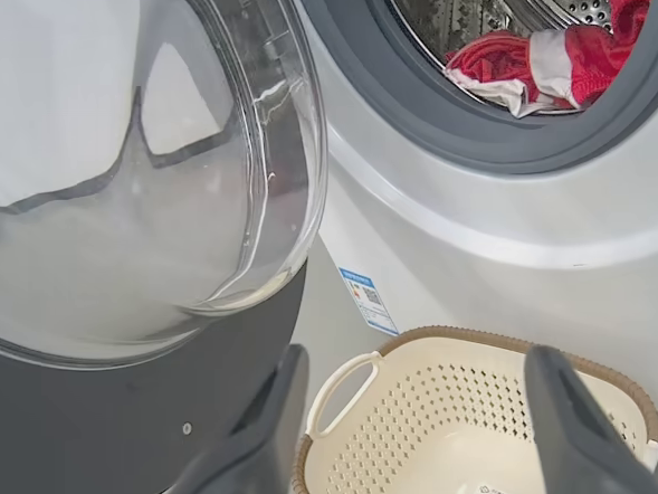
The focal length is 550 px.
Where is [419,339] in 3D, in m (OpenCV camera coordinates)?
(0.092, 0.093, 0.542)

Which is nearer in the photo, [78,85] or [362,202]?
[78,85]

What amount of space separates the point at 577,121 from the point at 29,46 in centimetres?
30.1

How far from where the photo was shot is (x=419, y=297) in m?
0.600

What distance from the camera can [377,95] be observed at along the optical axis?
1.540 feet

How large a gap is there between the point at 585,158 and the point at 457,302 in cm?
23.2

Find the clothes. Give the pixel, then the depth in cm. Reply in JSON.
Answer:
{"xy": [565, 56], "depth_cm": 41.2}

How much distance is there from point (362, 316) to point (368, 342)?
5.8 centimetres

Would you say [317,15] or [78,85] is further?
[317,15]

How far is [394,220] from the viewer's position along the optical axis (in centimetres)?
53.9

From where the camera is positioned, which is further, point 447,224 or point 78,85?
point 447,224

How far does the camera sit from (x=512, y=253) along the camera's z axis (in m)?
0.445

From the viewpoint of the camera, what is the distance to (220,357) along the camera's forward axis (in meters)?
0.368

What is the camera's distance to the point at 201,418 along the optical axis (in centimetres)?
35.3

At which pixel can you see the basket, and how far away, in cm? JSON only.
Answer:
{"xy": [456, 430], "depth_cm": 56.8}

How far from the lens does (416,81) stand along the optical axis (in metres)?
0.471

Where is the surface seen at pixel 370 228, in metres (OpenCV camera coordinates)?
(0.045, -0.019, 0.582)

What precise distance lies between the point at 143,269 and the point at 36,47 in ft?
0.367

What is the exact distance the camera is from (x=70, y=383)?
0.287 metres
